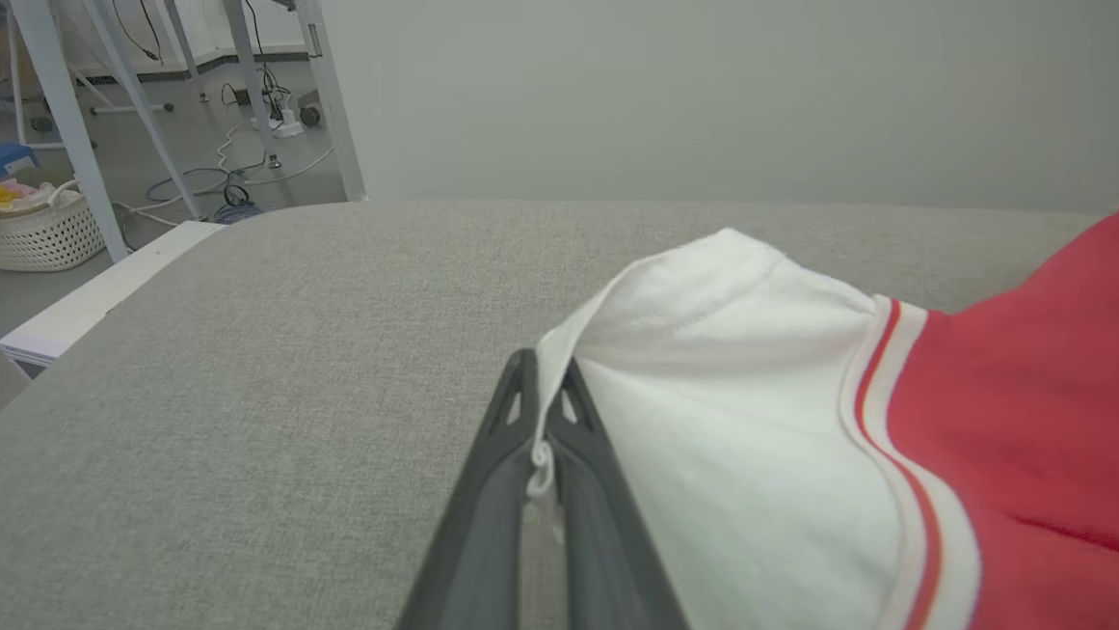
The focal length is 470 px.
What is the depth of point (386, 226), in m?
0.359
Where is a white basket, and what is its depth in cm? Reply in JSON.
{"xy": [40, 239], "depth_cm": 96.4}
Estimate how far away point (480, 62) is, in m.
0.541
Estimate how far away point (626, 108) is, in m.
0.555
